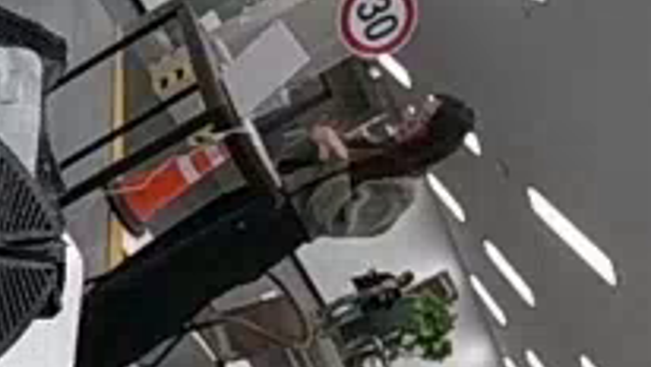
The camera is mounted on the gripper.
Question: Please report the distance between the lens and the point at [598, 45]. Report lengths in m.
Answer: 3.704

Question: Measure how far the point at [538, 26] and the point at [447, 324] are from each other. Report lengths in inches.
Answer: 147.5

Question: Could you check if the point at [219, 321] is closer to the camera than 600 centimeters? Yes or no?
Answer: Yes

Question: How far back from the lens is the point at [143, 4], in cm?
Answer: 700.0

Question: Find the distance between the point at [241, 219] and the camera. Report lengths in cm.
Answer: 194.0

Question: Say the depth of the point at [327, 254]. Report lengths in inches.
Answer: 284.1

